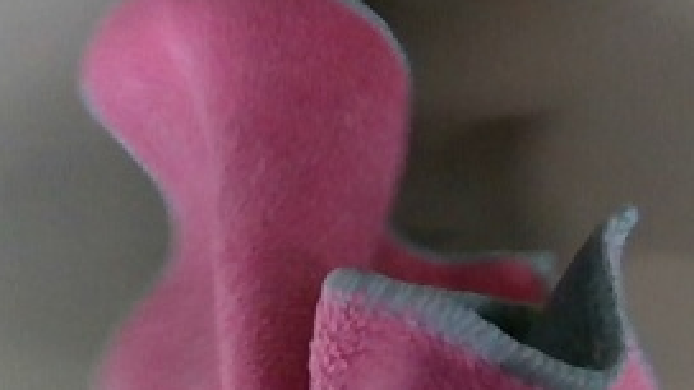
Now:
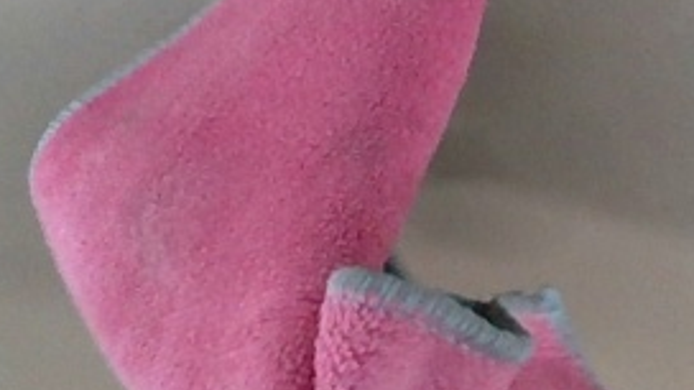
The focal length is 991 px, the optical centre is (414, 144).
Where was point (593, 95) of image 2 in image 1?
out of view
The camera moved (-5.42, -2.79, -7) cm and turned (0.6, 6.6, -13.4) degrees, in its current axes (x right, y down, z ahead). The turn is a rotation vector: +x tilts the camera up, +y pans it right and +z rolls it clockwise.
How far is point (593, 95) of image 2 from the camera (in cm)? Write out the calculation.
Match in image 1: out of view, so can't triangulate
Depth by eye ≈ 32.2 cm
